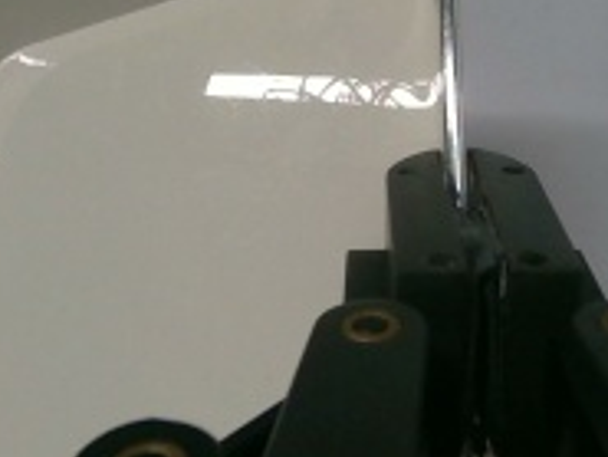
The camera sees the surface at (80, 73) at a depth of 221 mm.
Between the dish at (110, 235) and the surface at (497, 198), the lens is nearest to the surface at (497, 198).
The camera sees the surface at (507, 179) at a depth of 97 mm.
